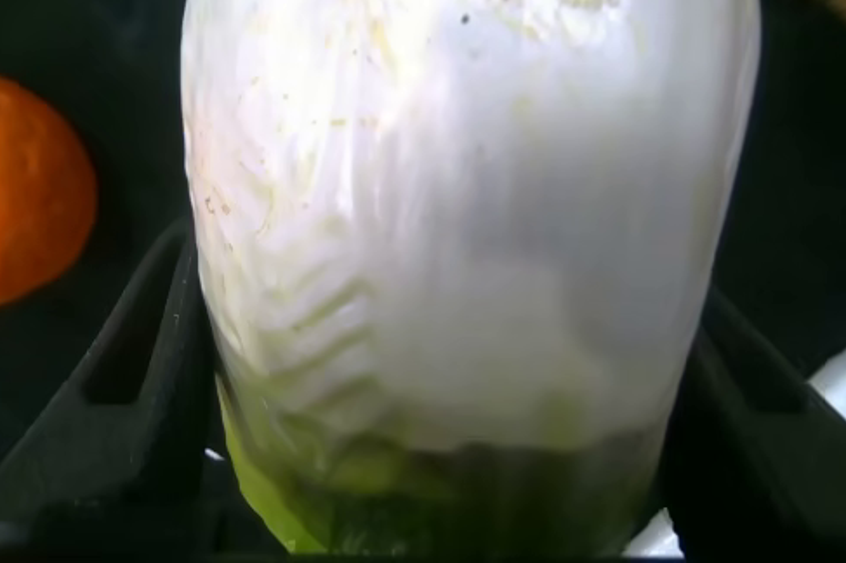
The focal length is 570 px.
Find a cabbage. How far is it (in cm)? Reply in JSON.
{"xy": [468, 233], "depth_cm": 6.5}
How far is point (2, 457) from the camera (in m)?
0.26
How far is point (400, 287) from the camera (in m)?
0.07
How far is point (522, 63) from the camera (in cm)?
6.1
